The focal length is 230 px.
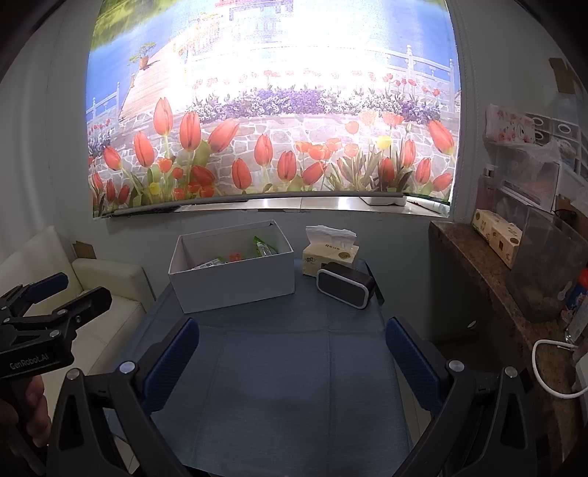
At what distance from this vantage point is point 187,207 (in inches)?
30.97

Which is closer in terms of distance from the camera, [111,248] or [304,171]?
[304,171]

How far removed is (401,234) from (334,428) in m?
0.653

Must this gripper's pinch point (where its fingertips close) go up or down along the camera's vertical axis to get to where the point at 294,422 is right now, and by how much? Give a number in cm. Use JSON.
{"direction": "down", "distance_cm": 22.8}

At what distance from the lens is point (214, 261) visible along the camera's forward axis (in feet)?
2.039

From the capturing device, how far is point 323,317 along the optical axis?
486 mm

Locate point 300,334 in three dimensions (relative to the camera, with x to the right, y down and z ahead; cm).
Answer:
(2.0, 16.7, 44.7)

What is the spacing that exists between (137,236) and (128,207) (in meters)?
0.176

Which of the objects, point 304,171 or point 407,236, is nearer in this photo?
point 304,171

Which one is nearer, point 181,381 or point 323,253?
point 181,381

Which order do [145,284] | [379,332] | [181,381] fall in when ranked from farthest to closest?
[145,284], [379,332], [181,381]

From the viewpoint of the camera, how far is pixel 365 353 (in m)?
0.392

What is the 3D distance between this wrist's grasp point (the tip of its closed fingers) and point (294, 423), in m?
0.274

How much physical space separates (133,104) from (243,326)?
0.813 meters

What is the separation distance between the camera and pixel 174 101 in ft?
1.720

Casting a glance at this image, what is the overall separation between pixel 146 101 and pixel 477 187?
1.196 meters

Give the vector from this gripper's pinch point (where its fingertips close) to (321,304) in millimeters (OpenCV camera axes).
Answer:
(73, 85, 392)

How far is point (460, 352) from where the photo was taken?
0.926 m

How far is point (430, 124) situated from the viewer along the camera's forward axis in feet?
1.784

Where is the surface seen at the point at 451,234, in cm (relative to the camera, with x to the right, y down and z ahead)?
(50.9, -6.0, 58.0)

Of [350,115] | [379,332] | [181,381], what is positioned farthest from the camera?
[350,115]

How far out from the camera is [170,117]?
553 mm

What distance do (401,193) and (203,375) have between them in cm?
76.6

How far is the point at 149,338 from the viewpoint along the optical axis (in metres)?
0.415

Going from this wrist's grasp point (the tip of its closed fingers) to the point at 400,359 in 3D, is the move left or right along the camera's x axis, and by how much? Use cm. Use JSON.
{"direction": "right", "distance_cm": 5.0}

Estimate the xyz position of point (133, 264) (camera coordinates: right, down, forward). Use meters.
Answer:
(-0.764, 0.055, 0.911)

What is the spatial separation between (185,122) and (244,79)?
22.9 centimetres
